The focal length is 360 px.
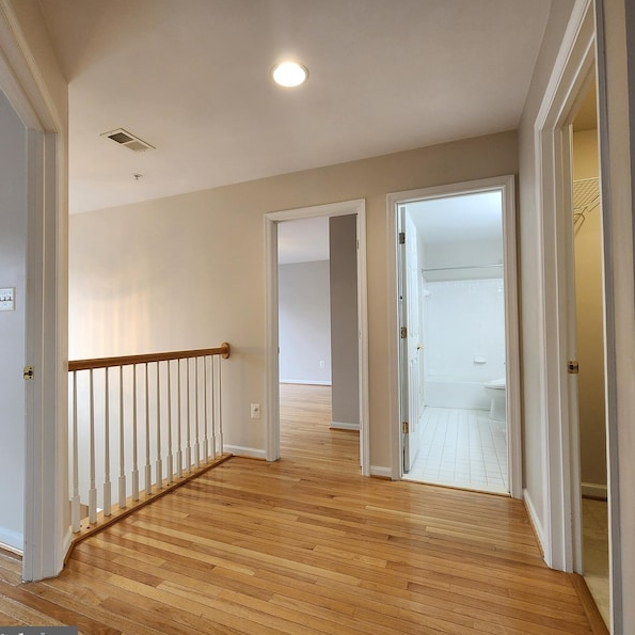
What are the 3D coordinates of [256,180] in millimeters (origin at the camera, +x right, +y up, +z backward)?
(-510, 1138, -3031)

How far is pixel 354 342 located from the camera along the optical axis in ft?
12.8

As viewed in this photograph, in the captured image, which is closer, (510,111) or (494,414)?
(510,111)

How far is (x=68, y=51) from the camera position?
1589mm

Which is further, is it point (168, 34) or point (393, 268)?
point (393, 268)

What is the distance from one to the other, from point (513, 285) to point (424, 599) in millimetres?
1785

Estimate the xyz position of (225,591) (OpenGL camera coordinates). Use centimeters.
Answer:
(-37, -110, -144)

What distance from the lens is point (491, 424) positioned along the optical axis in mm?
4117

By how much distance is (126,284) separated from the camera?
3.53 m

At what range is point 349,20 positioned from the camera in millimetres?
1474

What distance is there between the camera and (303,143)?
2450 mm

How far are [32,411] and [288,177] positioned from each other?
2294 mm

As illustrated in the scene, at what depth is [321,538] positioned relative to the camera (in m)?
1.83

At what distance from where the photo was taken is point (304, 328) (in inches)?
291

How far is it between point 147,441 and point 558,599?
7.43ft

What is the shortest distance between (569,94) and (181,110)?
1.87m

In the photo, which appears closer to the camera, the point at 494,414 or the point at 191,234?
the point at 191,234

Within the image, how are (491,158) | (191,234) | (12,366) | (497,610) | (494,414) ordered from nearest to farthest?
(497,610) → (12,366) → (491,158) → (191,234) → (494,414)

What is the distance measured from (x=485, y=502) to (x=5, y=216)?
3221 millimetres

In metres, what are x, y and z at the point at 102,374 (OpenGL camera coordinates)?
(-2.16, -0.57, -3.60)

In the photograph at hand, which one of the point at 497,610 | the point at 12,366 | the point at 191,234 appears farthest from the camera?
the point at 191,234

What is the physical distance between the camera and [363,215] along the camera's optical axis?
105 inches

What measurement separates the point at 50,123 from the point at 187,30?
0.70 meters
